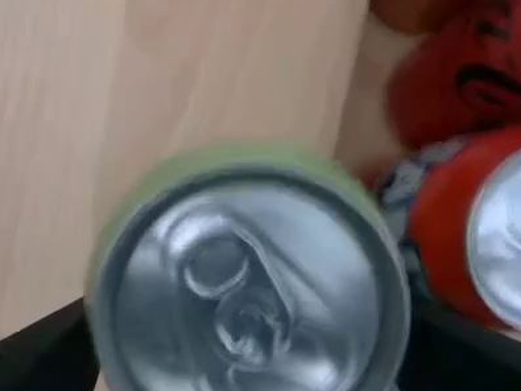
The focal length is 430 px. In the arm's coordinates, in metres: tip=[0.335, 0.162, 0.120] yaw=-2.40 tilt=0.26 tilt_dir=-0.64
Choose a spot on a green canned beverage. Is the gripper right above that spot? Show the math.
Green canned beverage: at (249, 297)
Going straight down, the gripper lands at: (248, 306)
Gap right in the image ≈ -0.002 m
Gap up in the image ≈ 0.008 m
Image right, in the arm's axes = (cos(yaw), sin(yaw)) = (cos(-2.40), sin(-2.40)) = (-0.737, -0.675)
Image up, in the arm's axes = (-sin(yaw), cos(yaw)) = (0.675, -0.737)
Move = gap right * image right + gap up * image up = -0.002 * (-0.737, -0.675) + 0.008 * (0.675, -0.737) = (0.007, -0.005) m
Goal = tip + move = (0.335, 0.162) + (0.007, -0.005) = (0.342, 0.157) m
Length of the move = sqrt(0.007^2 + (-0.005)^2) = 0.009 m
Lined up (within 0.02 m)? 0.009 < 0.02, so yes
